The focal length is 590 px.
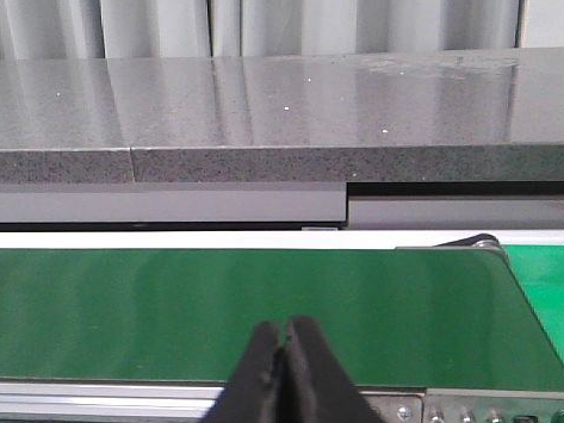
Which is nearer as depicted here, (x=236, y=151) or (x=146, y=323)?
(x=146, y=323)

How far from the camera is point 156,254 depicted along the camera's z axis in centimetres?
43.7

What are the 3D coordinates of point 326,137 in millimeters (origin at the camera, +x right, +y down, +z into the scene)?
(46, -77, 609)

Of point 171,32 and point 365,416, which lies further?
point 171,32

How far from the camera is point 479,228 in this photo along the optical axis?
0.618 m

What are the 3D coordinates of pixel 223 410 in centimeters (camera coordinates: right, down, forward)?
(-0.8, 2.7, 8.1)

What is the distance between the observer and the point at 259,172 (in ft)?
1.956

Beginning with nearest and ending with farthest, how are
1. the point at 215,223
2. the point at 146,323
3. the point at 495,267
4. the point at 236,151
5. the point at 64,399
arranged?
1. the point at 64,399
2. the point at 146,323
3. the point at 495,267
4. the point at 236,151
5. the point at 215,223

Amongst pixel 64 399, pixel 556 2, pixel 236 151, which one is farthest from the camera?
pixel 556 2

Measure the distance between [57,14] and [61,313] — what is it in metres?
0.978

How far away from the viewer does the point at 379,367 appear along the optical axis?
310 mm

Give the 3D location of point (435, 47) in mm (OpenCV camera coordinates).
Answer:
(292, -313, 1118)

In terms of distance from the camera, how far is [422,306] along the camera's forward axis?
0.361 m

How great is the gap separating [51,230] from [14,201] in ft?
0.160

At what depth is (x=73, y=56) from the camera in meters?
1.194

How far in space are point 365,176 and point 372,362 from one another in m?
0.301

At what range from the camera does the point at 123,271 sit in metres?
0.415

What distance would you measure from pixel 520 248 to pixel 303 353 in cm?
45.1

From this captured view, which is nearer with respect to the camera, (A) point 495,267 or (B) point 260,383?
(B) point 260,383

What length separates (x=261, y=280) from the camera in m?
0.396

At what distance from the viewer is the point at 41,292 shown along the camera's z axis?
39.4cm

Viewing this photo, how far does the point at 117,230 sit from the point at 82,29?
0.668 meters

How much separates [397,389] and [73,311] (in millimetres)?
205
